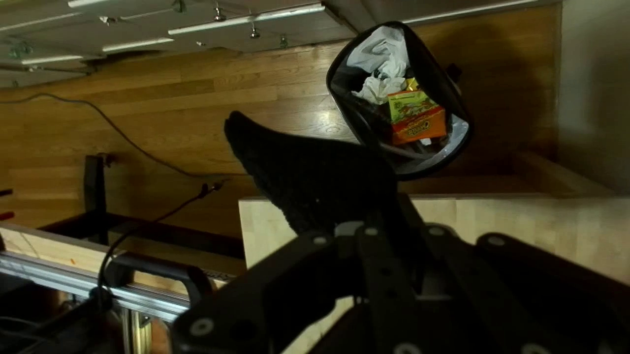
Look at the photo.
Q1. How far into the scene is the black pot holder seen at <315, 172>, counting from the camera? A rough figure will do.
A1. approx. 16cm

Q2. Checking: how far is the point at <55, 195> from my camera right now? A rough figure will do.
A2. approx. 194cm

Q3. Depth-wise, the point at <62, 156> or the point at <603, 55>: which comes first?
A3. the point at <603, 55>

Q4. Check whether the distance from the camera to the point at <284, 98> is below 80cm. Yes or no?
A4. no

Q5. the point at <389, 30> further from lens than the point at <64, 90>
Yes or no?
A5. no

